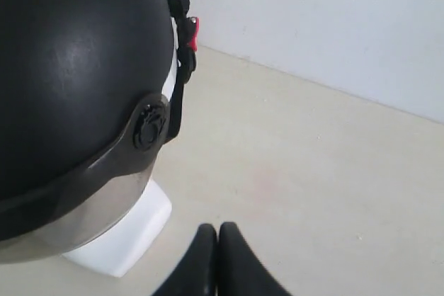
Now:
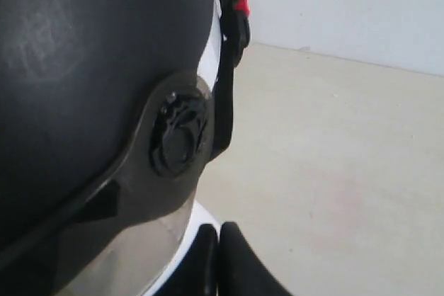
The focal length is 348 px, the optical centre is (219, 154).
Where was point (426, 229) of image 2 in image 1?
[316, 206]
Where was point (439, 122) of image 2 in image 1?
[338, 128]
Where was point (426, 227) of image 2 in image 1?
[317, 204]
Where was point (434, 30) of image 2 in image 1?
[342, 57]
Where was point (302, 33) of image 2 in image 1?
[245, 44]
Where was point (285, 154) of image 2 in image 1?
[221, 143]
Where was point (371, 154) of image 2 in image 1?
[286, 148]
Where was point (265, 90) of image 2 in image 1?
[210, 89]
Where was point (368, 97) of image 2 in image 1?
[290, 103]
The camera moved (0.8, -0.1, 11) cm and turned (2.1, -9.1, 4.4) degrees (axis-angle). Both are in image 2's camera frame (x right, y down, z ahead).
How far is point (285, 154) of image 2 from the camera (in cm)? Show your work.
In image 1: (221, 143)
Lens distortion: small
With the camera's turn undone = (221, 143) rotated by (-2.1, 9.1, -4.4) degrees = (276, 153)
Parallax in x = 276 − 285 = -9 px, too small to triangulate
Estimated depth ≈ 48.2 cm
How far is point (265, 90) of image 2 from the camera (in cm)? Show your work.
In image 1: (210, 89)
Lens distortion: small
With the camera's turn undone = (210, 89) rotated by (-2.1, 9.1, -4.4) degrees = (261, 100)
Parallax in y = 100 − 90 = 10 px
Pixels from centre = 100 − 154 = -54 px
Depth = (focal length × move down − pixels from centre × move ahead) ÷ parallax = (348 × (-0.1) − (-54) × 11) ÷ 10 = (-34.8 − (-594)) ÷ 10 = 559.2 ÷ 10 = 55.9 cm
